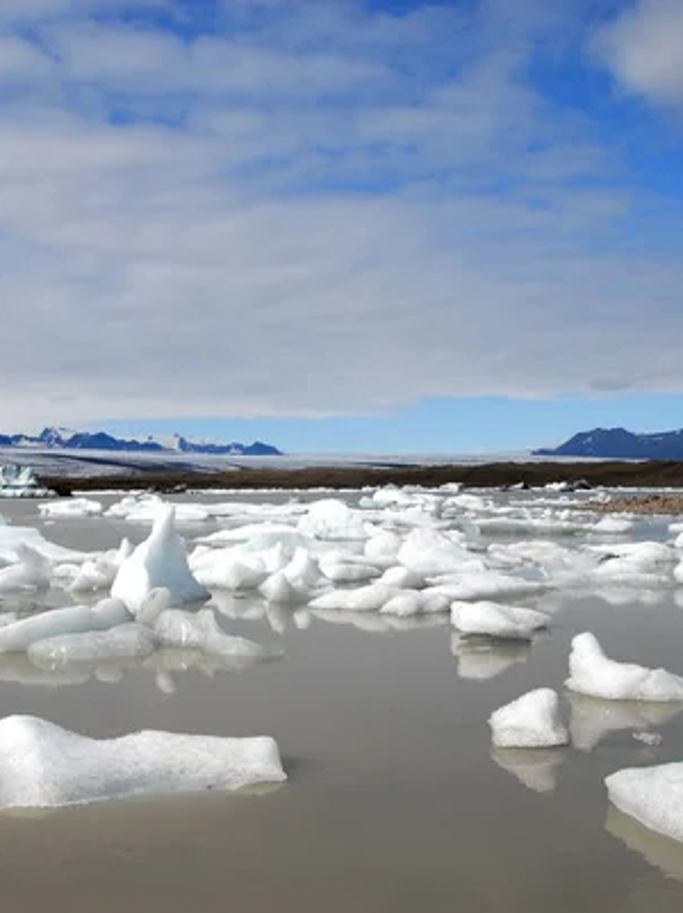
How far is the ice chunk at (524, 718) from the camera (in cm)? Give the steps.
Edges: (487, 722), (566, 722)
True size ≈ 27.1 cm
Apparent size = 566 − 487 = 79 px
Focal length ≈ 1020 px
Distance from the camera = focal length × true size / apparent size = 1020 × 27.1 / 79 = 349.9 cm
